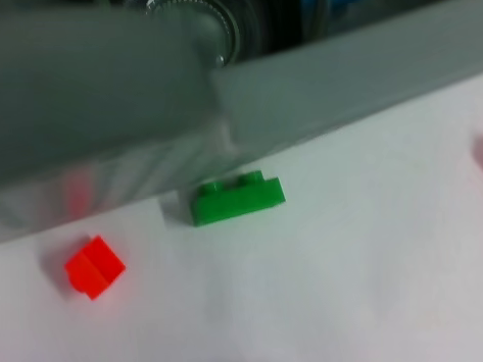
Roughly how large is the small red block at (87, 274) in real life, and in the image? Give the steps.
Actual span ≈ 1.7 cm
Edges: (73, 286), (112, 253)
Span in pixels = √((112 − 73)² + (286 − 253)²) = 51 px
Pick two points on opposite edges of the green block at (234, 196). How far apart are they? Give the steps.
Actual span ≈ 3.3 cm
Edges: (191, 208), (279, 184)
Span in pixels = √((279 − 191)² + (208 − 184)²) = 91 px
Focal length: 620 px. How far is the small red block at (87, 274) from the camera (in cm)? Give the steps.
Distance = focal length × actual span ÷ span in pixels = 620 × 1.7 ÷ 51 = 20.7 cm
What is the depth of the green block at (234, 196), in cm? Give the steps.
Distance = focal length × actual span ÷ span in pixels = 620 × 3.3 ÷ 91 = 22.5 cm
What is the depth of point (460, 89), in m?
0.259
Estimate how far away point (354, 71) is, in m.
0.079
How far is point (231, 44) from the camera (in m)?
0.239
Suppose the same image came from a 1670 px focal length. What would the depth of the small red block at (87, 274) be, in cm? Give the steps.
Distance = focal length × actual span ÷ span in pixels = 1670 × 1.7 ÷ 51 = 55.7 cm
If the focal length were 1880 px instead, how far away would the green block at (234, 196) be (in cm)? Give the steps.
Distance = focal length × actual span ÷ span in pixels = 1880 × 3.3 ÷ 91 = 68.2 cm
